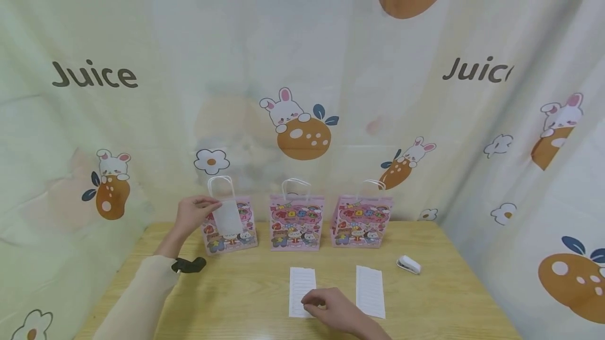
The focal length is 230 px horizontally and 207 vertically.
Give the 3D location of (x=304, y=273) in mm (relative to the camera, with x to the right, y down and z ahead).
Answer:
(34, 324, 654)

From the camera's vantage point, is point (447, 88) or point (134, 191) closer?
point (447, 88)

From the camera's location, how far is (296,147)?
593 millimetres

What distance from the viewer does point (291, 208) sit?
2.086 ft

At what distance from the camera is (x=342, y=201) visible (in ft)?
2.084

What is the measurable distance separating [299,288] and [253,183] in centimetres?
34.6

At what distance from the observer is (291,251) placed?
0.727 m

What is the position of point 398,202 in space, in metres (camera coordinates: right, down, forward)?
(0.368, 0.127, 0.812)

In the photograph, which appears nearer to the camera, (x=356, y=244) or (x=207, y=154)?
(x=207, y=154)

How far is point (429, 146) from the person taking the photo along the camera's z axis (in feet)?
2.241

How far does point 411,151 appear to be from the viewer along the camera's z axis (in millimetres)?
686

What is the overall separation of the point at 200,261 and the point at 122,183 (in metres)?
0.359

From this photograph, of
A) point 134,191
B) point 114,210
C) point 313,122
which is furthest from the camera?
point 134,191

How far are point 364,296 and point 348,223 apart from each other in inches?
8.15

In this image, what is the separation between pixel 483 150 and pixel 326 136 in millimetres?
508

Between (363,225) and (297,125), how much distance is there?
0.385m

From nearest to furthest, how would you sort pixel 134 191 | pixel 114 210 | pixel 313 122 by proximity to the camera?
pixel 313 122 < pixel 114 210 < pixel 134 191

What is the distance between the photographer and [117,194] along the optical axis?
0.635 meters

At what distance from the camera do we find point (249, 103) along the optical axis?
52.2 cm

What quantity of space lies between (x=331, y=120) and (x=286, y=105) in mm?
113

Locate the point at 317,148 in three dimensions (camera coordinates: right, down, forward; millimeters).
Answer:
(63, -62, 592)

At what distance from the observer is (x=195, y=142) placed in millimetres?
574

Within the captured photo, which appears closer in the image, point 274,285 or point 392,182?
point 274,285
